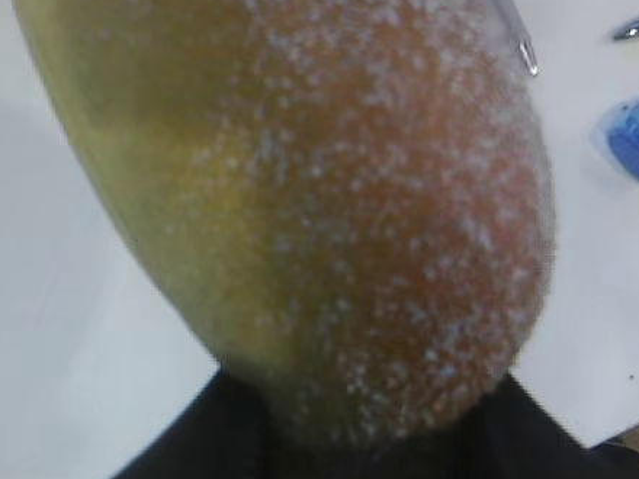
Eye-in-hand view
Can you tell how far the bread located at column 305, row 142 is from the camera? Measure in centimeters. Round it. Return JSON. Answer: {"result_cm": 7}
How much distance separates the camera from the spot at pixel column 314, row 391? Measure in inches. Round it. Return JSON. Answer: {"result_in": 3}
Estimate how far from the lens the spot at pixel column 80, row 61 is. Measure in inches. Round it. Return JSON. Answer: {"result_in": 3}
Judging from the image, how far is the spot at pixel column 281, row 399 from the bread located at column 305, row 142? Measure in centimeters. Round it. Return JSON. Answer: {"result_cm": 3}
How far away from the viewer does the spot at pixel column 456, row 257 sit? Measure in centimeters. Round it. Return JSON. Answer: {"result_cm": 8}
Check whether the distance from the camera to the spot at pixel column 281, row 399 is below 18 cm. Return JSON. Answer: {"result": true}
